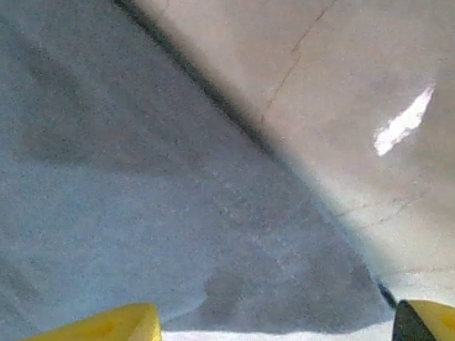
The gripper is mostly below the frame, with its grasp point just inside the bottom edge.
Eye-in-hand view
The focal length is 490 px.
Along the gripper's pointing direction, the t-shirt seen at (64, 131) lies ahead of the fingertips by 3.4 cm.
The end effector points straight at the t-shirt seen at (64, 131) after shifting 4.9 cm to the left and 2.5 cm up.
